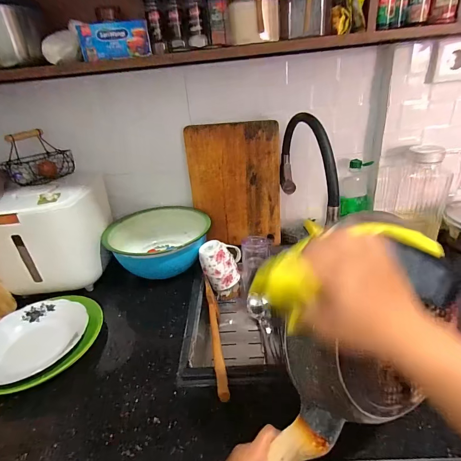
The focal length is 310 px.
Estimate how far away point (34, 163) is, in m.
0.734
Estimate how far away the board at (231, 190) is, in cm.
85.2
